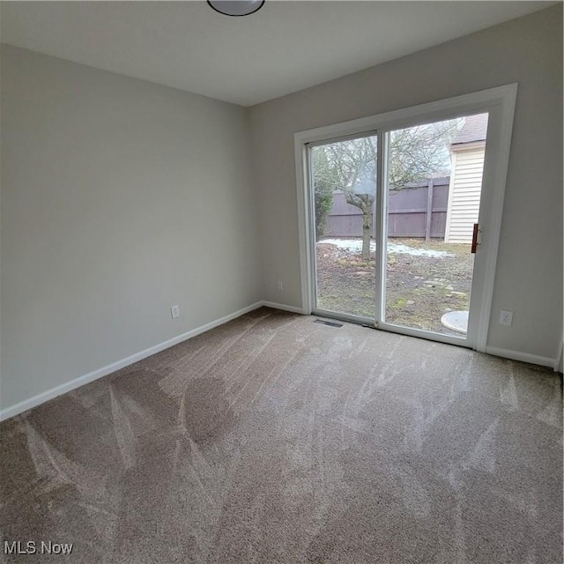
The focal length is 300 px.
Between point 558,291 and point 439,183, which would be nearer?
point 558,291

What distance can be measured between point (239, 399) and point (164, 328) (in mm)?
1214

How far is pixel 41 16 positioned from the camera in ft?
5.31

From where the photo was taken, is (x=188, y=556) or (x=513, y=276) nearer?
(x=188, y=556)

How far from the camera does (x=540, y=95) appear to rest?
1962 mm

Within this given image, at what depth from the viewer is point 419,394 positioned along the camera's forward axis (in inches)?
81.8

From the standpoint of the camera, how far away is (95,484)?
5.04ft

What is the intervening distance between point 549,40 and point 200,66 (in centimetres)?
233

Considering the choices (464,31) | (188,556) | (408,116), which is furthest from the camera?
(408,116)

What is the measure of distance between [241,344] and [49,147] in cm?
213

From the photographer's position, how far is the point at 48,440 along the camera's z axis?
184 centimetres

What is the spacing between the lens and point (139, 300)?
2.69 metres

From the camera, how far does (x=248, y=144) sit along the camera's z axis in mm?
3492

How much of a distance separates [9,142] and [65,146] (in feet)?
1.01

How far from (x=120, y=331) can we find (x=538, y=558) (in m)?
2.82

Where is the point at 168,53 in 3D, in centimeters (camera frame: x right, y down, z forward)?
(-78, -157, 208)

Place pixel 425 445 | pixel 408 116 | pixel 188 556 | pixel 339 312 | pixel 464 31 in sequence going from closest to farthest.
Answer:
1. pixel 188 556
2. pixel 425 445
3. pixel 464 31
4. pixel 408 116
5. pixel 339 312

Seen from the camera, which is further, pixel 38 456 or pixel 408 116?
pixel 408 116

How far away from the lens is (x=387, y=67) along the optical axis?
2.45m

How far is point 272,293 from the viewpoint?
390 cm

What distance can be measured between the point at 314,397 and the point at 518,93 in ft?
8.11

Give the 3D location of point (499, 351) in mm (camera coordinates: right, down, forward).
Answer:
(1774, 565, 2475)

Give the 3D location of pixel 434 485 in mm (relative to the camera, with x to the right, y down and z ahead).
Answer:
(728, 967, 1442)
